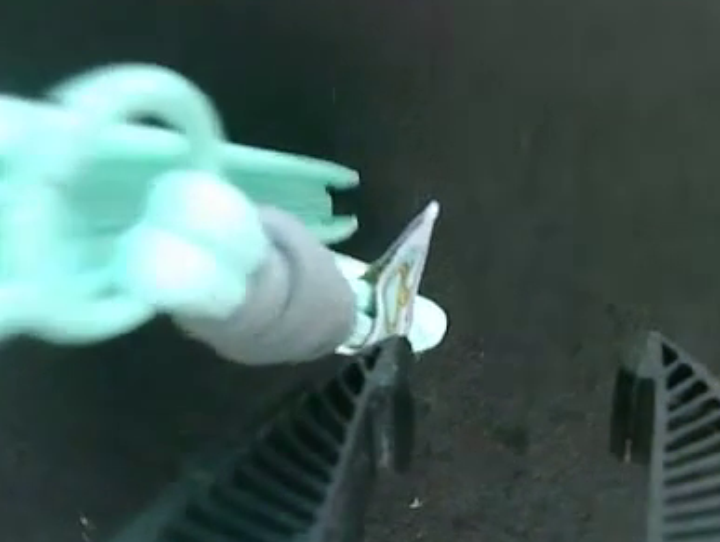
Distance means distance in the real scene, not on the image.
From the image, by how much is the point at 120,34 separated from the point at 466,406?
17.4 cm

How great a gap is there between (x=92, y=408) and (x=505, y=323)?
13.3 centimetres

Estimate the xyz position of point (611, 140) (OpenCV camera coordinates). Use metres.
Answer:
(0.084, -0.044, 0.276)

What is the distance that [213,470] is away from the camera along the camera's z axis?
104mm

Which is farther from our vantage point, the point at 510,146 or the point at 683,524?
the point at 510,146

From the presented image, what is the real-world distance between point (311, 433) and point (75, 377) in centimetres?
18.8

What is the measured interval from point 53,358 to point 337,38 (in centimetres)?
14.0

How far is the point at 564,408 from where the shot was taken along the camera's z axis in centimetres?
26.4

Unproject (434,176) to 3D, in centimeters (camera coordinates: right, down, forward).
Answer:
(2.5, -3.2, 28.0)

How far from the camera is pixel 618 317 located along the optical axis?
0.267m

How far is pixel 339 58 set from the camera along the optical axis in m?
0.290

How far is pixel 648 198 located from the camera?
10.70 inches

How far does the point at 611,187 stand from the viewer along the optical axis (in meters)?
0.274

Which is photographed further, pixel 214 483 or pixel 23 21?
pixel 23 21

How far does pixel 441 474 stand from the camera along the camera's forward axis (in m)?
0.265

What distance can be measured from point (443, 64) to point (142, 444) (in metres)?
0.158

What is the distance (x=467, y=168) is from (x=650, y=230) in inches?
2.51

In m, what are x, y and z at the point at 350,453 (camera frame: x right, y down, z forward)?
(-0.001, 0.023, 0.111)

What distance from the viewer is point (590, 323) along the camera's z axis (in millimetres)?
267

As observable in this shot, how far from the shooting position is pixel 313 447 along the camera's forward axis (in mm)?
113

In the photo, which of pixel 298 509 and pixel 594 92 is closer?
pixel 298 509
